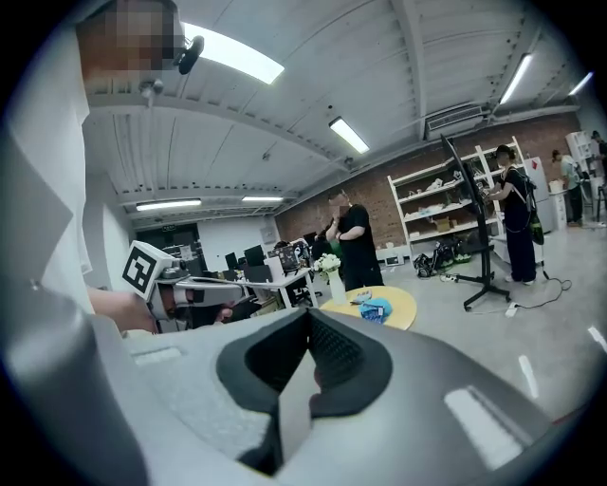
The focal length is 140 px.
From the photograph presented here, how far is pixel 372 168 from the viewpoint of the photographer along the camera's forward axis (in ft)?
11.059

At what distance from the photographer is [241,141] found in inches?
71.98

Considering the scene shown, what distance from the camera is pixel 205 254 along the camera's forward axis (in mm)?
3938

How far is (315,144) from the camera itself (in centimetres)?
246.9

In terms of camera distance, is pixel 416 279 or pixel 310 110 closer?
pixel 310 110

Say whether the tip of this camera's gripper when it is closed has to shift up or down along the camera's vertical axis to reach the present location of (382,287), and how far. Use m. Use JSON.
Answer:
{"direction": "down", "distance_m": 0.296}

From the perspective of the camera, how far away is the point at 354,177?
12.249 ft

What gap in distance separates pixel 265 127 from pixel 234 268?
2.623m

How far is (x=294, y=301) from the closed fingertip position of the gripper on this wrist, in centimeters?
256.8

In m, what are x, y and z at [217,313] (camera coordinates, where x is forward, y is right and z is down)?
(0.219, -0.164, 0.137)

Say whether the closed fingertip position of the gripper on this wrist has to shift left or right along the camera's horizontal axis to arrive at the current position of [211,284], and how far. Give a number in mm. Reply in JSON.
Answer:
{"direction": "left", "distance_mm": 155}

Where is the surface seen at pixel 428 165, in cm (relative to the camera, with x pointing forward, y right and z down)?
(251.9, 278.1, -168.4)

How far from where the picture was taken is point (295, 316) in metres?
0.091

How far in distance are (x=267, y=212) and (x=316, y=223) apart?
197.4 cm

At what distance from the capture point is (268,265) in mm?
1832

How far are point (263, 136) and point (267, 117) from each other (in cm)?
37.0

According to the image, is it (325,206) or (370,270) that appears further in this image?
(325,206)

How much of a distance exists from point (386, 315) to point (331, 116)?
8.363 feet

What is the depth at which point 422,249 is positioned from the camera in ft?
9.296

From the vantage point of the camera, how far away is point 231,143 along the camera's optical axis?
178.8 cm

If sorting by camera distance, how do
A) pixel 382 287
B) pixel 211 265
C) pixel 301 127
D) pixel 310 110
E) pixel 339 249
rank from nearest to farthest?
pixel 382 287 → pixel 310 110 → pixel 301 127 → pixel 339 249 → pixel 211 265

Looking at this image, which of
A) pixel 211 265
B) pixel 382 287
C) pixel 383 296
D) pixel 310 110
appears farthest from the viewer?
pixel 211 265

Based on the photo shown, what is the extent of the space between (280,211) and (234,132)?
3.802 m

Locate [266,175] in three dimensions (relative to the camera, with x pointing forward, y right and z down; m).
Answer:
(3.119, -0.971, -1.481)

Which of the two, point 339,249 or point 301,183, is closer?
point 339,249

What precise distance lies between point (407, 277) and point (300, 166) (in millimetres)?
3283

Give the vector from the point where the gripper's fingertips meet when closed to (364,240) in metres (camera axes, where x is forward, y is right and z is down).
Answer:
(1.220, 0.556, -0.033)
